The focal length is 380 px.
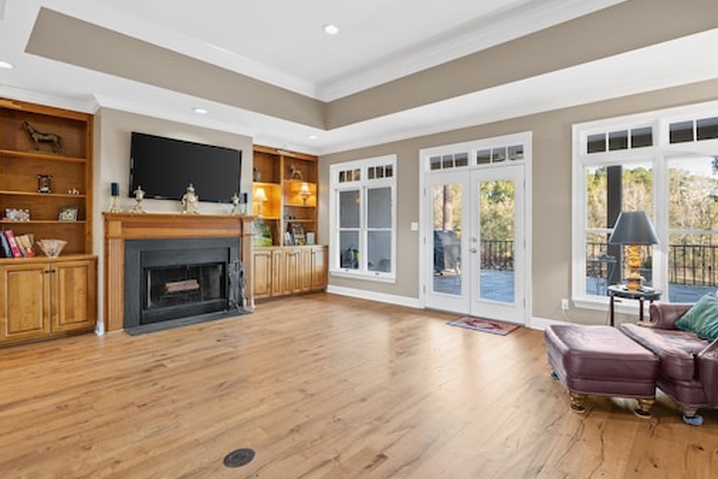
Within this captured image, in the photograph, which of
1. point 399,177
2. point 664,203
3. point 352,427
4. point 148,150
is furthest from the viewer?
point 399,177

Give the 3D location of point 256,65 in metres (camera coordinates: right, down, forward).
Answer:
(-1.34, -2.33, 5.09)

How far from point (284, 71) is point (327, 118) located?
977mm

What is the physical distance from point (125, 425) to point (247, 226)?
12.2ft

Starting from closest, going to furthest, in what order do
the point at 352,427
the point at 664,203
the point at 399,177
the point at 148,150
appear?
the point at 352,427
the point at 664,203
the point at 148,150
the point at 399,177

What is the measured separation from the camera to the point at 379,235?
22.0 feet

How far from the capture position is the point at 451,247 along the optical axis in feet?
18.3

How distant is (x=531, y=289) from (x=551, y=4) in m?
3.21

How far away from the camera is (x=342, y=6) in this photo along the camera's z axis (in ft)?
12.0

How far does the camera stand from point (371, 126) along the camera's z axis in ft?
18.9

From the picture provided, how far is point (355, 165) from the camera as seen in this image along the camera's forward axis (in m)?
6.93

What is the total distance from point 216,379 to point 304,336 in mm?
1310

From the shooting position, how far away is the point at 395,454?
7.28ft

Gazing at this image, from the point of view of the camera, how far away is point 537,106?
4466 millimetres

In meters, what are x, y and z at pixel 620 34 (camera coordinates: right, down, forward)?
(2.35, -1.84, 3.06)

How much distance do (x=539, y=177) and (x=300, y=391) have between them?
366cm

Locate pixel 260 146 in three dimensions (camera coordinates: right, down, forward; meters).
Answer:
(-1.69, -1.66, 6.80)

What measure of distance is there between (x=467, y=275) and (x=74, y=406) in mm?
4362

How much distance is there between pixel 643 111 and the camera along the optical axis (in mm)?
3709

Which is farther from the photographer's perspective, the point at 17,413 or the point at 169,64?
the point at 169,64

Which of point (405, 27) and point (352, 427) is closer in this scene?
point (352, 427)

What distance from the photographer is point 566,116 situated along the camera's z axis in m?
4.26
